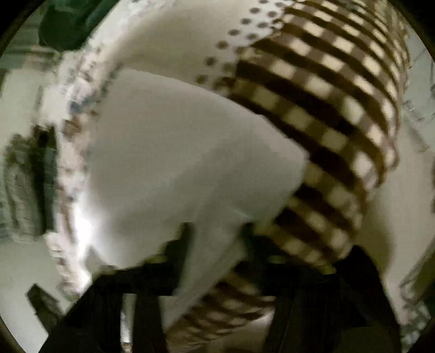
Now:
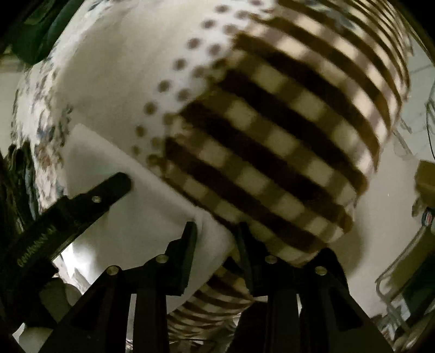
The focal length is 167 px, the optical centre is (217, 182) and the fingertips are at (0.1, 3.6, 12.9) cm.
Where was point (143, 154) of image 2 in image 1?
[210, 81]
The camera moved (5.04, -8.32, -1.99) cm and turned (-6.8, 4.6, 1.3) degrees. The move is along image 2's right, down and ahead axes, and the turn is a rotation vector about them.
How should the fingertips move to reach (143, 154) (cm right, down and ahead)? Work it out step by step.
In image 1: (210, 81)
Lens distortion: too large to triangulate
Estimated depth ≈ 14.0 cm
Right of the camera ≈ -6.7 cm
Down from the camera ≈ -2.5 cm
Offset = (right, down, depth) − fingertips = (-6.7, -2.5, 14.0) − (0.1, 3.6, 12.9) = (-6.8, -6.1, 1.1) cm
Would the fingertips close on that exact spot? no
